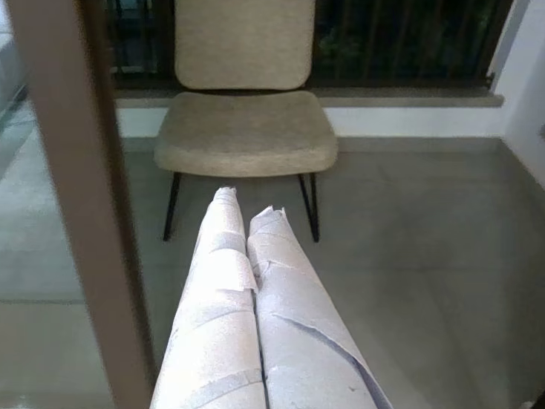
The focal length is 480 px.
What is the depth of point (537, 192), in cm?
202.1
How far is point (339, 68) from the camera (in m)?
2.264
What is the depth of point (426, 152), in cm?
224.9
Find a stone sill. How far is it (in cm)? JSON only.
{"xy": [399, 96], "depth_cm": 219.8}
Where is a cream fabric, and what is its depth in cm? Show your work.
Location: (230, 136)
Edges: (158, 135), (333, 133)
Size in pixels = sqrt((333 - 158)**2 + (135 - 133)**2) = 175 px
True size ~ 62.0 cm
Depth = focal length * true size / size in pixels = 480 * 62.0 / 175 = 170.1 cm
